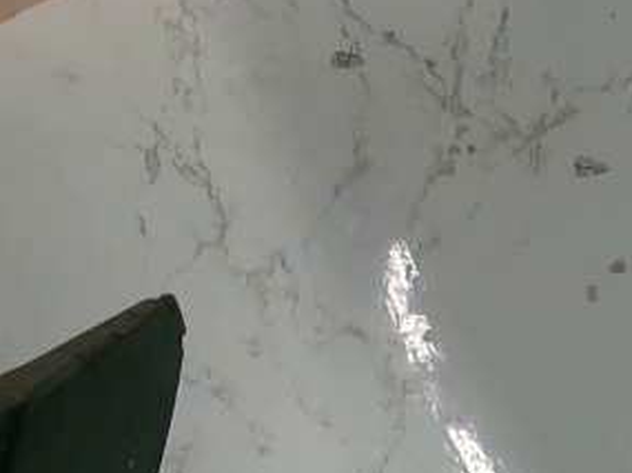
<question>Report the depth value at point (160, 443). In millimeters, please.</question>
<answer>143</answer>
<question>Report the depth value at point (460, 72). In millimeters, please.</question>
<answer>275</answer>
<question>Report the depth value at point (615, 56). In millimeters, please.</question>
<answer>265</answer>
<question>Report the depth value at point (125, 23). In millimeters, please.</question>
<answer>294</answer>
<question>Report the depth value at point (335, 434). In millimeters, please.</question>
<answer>295</answer>
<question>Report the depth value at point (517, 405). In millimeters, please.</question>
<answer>282</answer>
